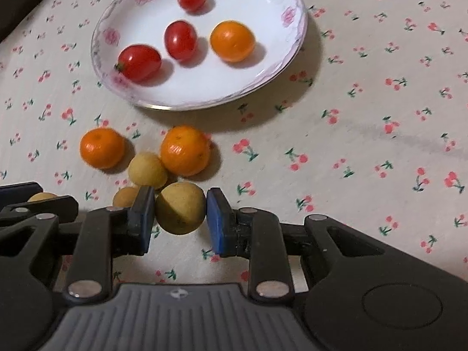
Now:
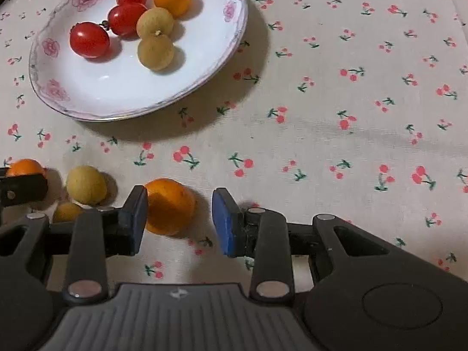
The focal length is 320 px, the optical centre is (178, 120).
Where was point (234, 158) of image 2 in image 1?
[290, 153]
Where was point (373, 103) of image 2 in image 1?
[413, 111]
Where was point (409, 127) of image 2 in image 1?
[444, 136]
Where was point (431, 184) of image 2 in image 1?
[461, 188]
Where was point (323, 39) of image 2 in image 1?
[370, 50]
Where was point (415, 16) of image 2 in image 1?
[452, 35]
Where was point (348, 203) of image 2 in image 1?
[389, 200]
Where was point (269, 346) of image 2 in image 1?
on the gripper
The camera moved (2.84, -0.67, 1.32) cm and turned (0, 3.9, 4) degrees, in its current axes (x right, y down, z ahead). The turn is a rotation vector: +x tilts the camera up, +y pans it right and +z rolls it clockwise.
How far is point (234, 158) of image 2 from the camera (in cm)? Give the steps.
Same point in image 1: (290, 153)
Lens distortion: too large to triangulate
Depth ≈ 20.1 cm
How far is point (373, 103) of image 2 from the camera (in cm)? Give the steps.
Same point in image 1: (413, 111)
Lens distortion: too large to triangulate
Depth ≈ 19.3 cm
